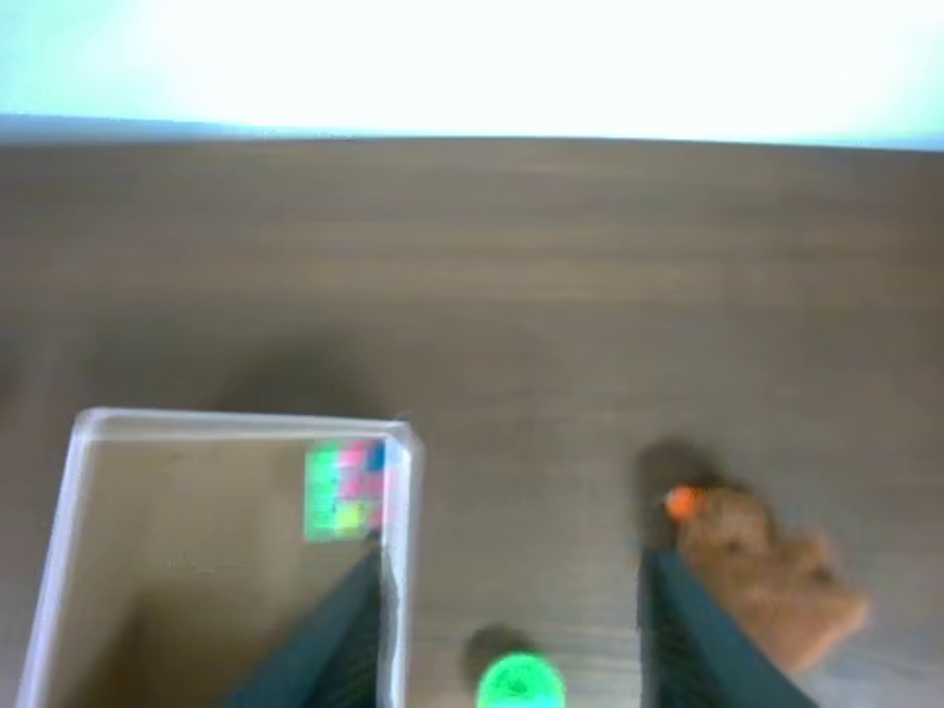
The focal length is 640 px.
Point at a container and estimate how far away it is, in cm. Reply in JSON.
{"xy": [199, 553], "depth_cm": 44.9}
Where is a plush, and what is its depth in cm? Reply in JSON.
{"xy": [764, 569], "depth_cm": 38.3}
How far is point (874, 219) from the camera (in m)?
0.534
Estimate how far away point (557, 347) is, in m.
0.499
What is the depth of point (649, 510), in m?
0.464
